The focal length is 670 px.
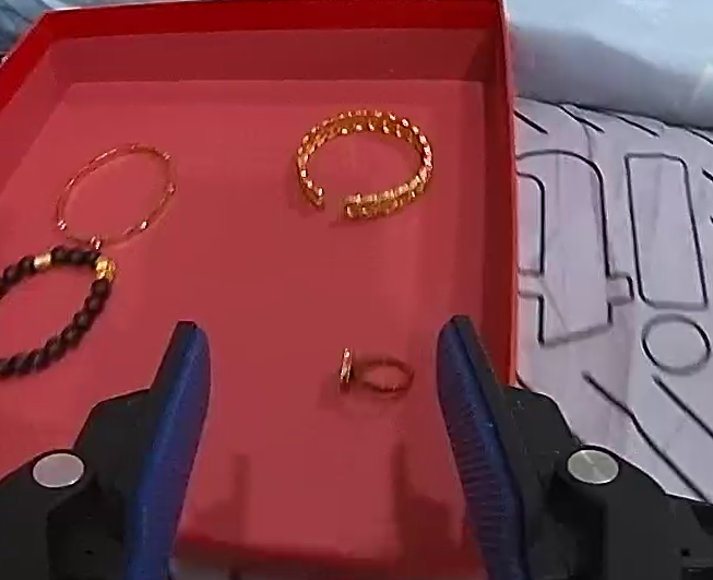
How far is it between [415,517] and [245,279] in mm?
113

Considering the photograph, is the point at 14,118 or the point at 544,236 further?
the point at 14,118

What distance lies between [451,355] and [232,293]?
0.512 ft

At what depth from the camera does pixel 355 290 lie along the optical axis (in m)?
0.25

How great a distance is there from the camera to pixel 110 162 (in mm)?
305

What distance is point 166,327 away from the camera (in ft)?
0.82

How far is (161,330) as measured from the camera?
24.8 cm

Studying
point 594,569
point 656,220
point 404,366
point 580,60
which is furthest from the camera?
point 580,60

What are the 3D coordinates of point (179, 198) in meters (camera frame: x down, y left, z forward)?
(-0.039, 0.077, 0.288)

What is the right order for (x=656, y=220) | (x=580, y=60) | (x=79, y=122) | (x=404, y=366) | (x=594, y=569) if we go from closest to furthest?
1. (x=594, y=569)
2. (x=404, y=366)
3. (x=656, y=220)
4. (x=580, y=60)
5. (x=79, y=122)

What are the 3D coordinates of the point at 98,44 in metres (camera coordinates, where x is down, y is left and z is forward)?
(-0.127, 0.138, 0.324)

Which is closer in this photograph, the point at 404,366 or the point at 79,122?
the point at 404,366

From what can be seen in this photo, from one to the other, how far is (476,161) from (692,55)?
0.12m

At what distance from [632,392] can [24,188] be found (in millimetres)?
281

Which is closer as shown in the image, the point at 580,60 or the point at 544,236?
the point at 544,236

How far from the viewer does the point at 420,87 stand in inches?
12.30

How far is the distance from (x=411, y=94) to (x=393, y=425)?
16.6cm

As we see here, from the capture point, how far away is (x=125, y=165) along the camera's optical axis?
0.995 ft

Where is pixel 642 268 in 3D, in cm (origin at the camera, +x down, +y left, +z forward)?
(-0.5, -10.9, 24.2)

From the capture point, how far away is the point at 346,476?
8.23 inches

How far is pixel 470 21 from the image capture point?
28.8 cm

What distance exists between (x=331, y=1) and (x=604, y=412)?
0.693ft

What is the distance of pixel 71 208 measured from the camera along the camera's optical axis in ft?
0.95
